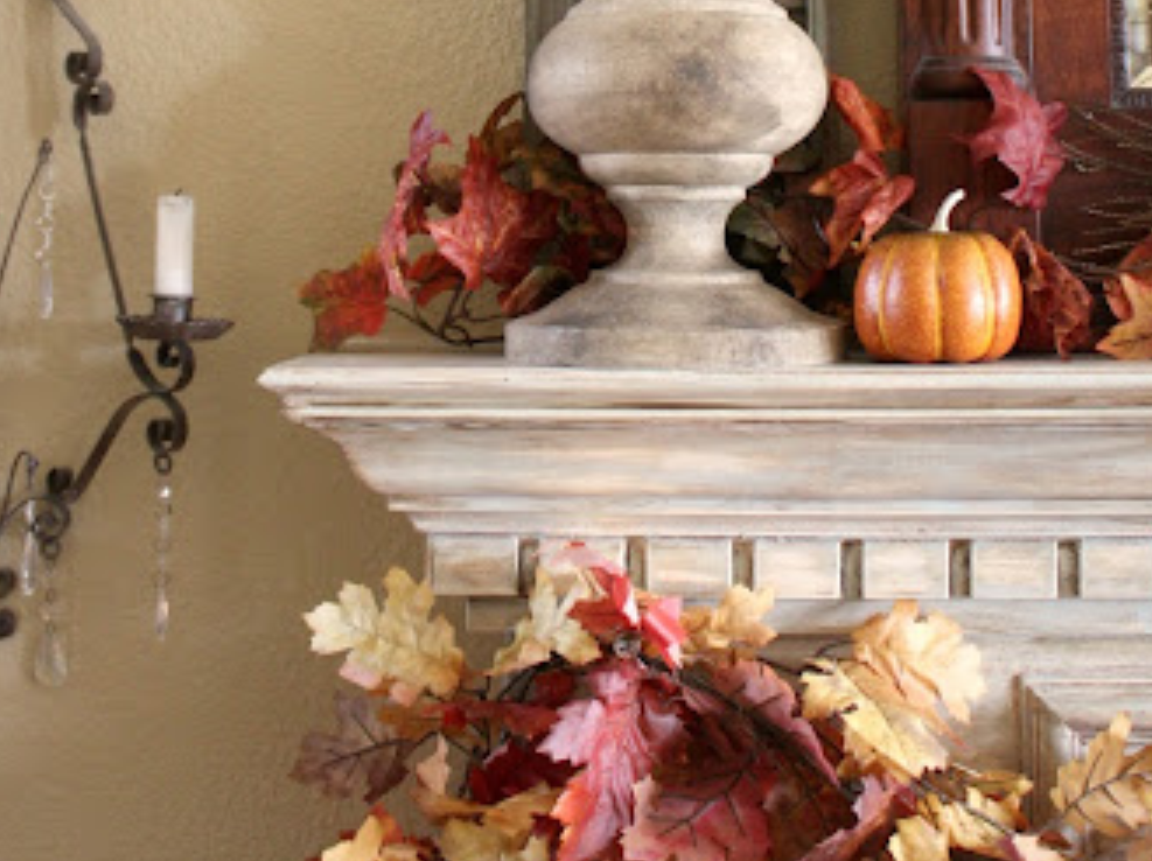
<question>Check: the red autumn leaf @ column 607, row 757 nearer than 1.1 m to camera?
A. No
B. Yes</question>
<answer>A</answer>
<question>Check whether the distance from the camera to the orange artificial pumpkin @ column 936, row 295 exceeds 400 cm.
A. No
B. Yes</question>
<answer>A</answer>
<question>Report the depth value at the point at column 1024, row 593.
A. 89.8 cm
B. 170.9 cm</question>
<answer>B</answer>
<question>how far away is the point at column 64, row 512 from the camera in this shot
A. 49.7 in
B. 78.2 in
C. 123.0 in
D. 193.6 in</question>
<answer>B</answer>
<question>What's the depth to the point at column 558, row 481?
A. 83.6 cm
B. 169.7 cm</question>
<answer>B</answer>
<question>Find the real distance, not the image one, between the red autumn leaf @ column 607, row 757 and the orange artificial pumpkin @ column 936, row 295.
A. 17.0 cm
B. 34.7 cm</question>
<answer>B</answer>
